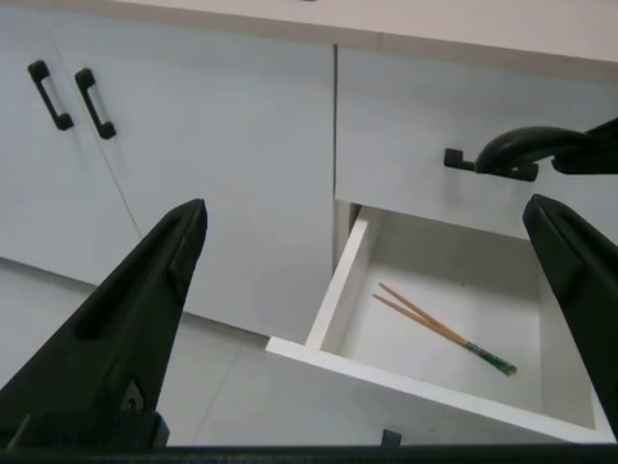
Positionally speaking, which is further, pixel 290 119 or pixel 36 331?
pixel 36 331

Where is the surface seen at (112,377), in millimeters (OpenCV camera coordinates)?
(-34, 25, 76)

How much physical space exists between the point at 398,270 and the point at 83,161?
553 mm

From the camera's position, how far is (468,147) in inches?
18.60

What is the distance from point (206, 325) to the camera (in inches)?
40.25

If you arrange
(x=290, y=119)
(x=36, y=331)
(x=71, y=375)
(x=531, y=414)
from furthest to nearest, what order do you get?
(x=36, y=331)
(x=290, y=119)
(x=531, y=414)
(x=71, y=375)

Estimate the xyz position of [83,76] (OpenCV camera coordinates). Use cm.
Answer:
(-29.8, -20.6, 58.4)

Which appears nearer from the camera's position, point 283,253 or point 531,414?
point 531,414

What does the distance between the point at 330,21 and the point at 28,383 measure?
1.432 feet

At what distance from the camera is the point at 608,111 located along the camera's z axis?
1.294 feet

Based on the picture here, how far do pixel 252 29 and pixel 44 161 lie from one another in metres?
0.51

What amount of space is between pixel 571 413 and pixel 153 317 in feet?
1.79

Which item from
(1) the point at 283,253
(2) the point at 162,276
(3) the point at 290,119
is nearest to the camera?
(2) the point at 162,276

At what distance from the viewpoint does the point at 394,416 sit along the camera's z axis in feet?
1.48

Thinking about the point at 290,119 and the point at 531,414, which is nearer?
the point at 531,414

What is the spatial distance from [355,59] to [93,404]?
1.448 ft

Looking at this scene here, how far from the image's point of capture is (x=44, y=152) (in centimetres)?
74.2

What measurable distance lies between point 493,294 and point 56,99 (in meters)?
0.73

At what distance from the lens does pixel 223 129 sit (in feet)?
1.88

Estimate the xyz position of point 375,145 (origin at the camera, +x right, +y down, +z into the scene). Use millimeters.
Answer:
(81, -105, 511)

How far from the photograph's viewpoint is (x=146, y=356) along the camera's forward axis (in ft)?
0.29

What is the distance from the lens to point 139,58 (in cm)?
54.5

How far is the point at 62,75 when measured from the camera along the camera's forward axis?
0.61 metres
